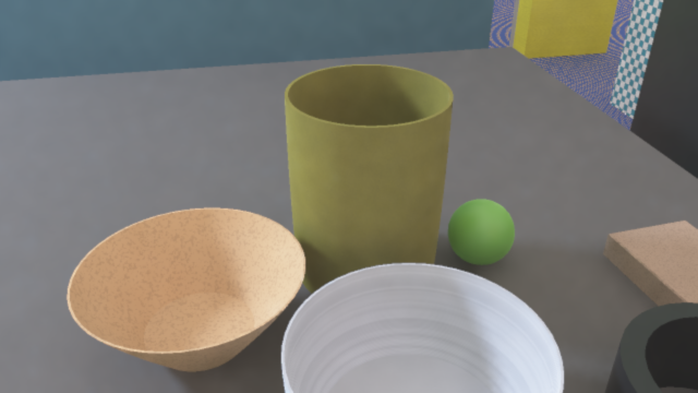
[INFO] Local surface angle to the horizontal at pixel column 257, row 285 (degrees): 53 degrees
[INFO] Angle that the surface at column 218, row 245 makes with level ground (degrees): 54 degrees
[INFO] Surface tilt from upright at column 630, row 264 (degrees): 0 degrees
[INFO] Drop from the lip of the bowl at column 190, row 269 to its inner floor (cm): 4.1 cm
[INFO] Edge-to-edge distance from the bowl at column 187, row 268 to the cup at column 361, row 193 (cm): 0.9 cm
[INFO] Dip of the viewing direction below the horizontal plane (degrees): 31 degrees
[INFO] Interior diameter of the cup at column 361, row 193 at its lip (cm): 9.0 cm
